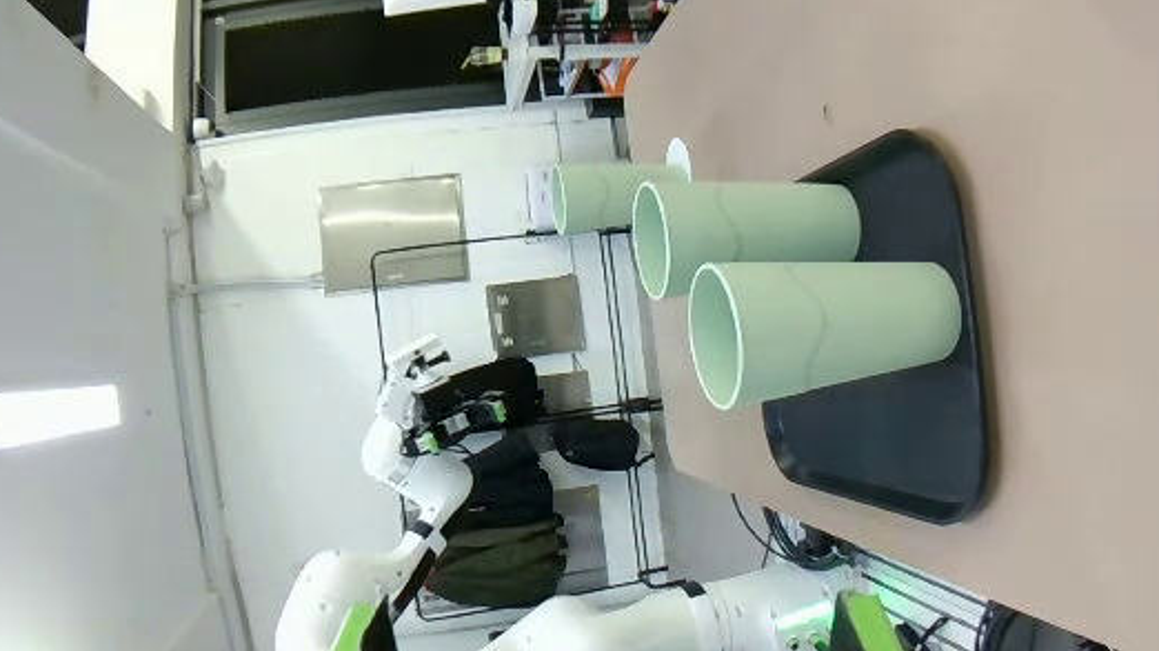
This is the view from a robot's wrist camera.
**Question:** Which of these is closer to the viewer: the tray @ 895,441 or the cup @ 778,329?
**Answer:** cup

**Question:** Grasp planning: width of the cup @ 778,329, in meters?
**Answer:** 0.071

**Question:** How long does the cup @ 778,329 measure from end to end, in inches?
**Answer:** 6.7

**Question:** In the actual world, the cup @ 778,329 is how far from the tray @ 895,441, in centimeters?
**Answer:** 19.9

